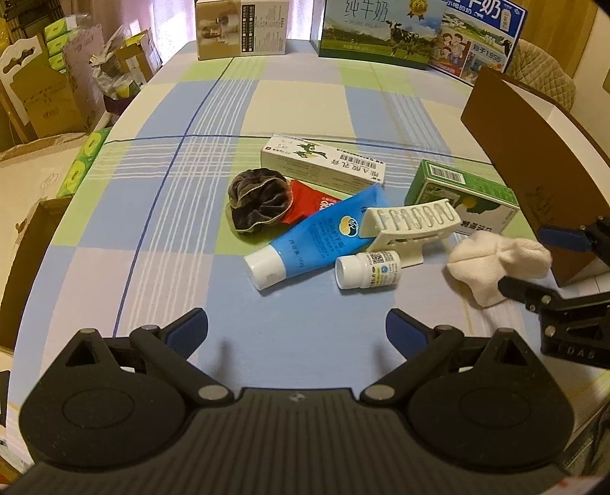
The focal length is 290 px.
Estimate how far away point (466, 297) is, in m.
0.220
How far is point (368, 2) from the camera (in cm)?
40.1
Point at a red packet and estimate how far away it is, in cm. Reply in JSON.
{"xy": [308, 200], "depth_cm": 24.1}
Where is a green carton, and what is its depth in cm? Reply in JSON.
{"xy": [486, 205], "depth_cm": 22.7}
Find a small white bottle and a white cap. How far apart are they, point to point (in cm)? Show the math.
Small white bottle: pixel (363, 270), depth ≈ 20.1 cm
White cap: pixel (267, 270), depth ≈ 19.6 cm
Gap across the image ≈ 6.8 cm
Depth gap = 20.1 - 19.6 = 0.5 cm
Total distance = sqrt(gap across the image^2 + depth gap^2) = sqrt(6.8^2 + 0.5^2) = 6.8 cm
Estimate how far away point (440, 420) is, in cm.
4.6
